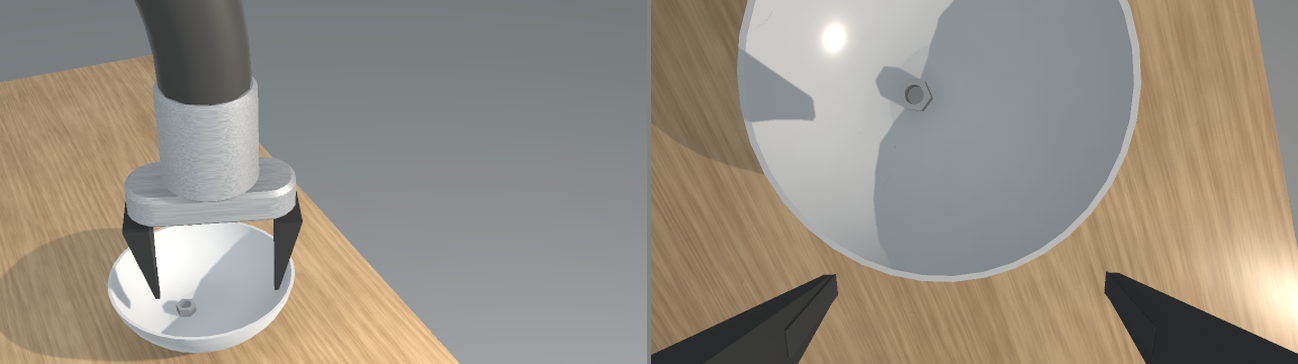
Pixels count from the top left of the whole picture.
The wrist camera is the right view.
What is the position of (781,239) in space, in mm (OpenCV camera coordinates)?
(-123, 36, 195)

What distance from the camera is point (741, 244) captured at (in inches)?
7.70

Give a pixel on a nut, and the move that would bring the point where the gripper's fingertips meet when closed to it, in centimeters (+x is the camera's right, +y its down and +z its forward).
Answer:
[907,88], offset (-3.6, -8.7, 6.3)

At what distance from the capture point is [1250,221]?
0.193 m

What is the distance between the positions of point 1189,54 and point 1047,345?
201 mm

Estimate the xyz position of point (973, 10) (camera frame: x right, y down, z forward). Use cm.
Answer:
(-0.1, -9.1, 16.3)

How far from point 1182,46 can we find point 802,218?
22.0 cm

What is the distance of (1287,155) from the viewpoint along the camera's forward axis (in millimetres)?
867

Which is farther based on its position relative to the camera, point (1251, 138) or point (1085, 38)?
point (1251, 138)

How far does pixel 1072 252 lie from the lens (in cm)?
19.6

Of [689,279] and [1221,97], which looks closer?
[1221,97]

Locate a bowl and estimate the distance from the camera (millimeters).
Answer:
[953,161], 182 millimeters

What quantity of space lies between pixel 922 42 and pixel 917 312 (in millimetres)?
167

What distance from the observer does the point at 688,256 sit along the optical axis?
197 mm

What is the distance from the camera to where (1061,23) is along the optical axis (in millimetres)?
149

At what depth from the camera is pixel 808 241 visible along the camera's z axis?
0.195m

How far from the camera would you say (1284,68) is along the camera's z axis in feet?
2.708

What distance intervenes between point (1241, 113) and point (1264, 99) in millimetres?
15

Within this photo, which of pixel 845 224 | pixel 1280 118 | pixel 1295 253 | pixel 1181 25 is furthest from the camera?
pixel 1280 118
